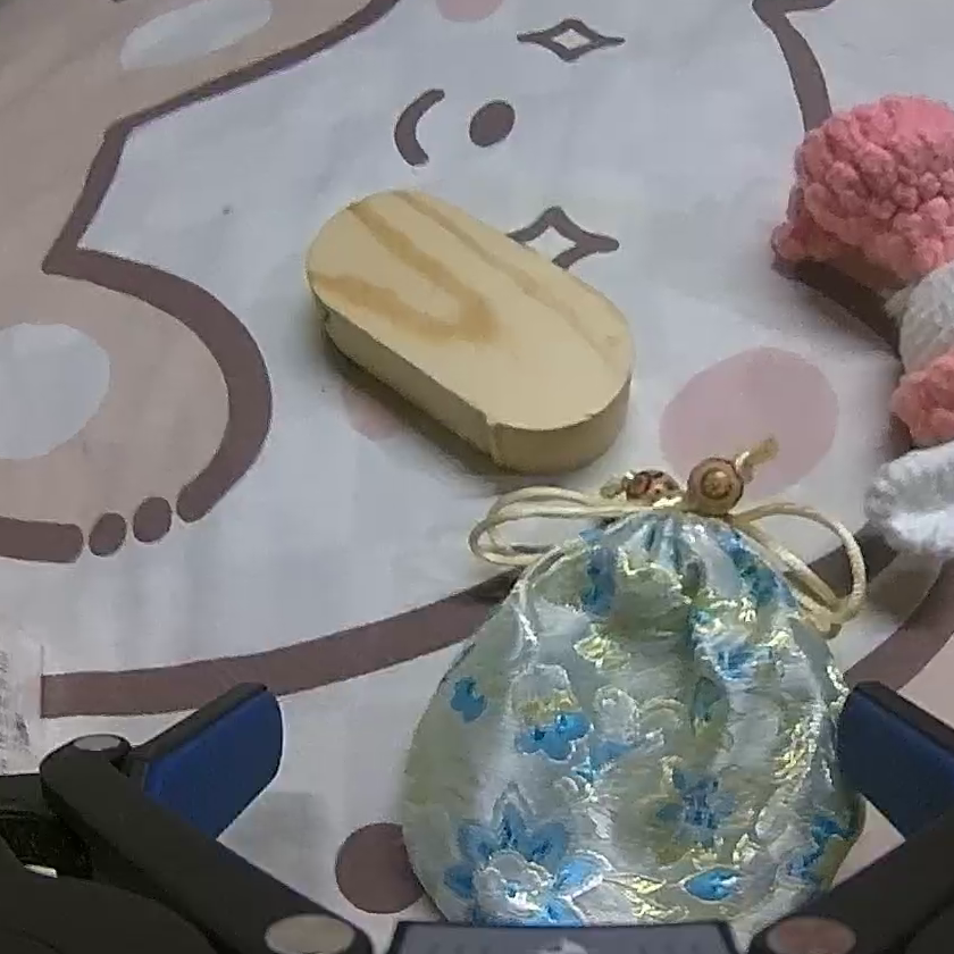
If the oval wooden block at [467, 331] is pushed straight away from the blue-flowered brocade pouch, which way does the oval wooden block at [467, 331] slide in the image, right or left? left
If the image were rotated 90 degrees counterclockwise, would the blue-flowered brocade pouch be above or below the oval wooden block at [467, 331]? above
